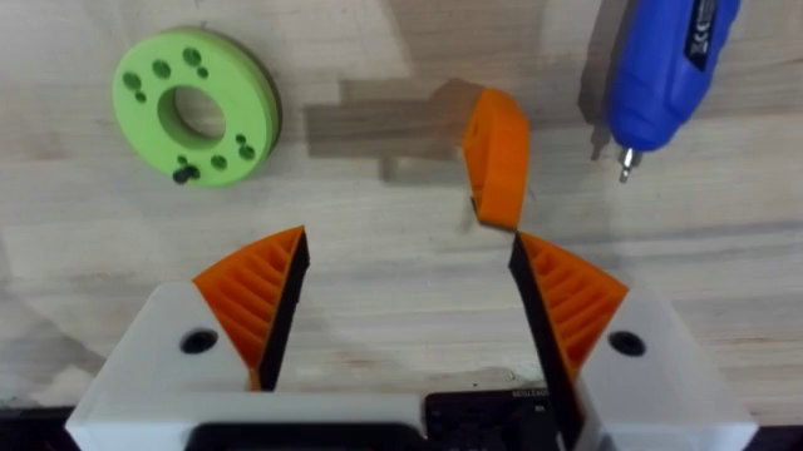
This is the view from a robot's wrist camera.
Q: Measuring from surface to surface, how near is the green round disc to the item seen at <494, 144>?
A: 10.8 centimeters
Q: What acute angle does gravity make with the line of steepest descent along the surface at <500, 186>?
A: 48 degrees
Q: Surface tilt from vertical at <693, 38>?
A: 77 degrees
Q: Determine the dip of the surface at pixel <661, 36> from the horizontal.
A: 29 degrees
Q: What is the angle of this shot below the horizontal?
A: 58 degrees
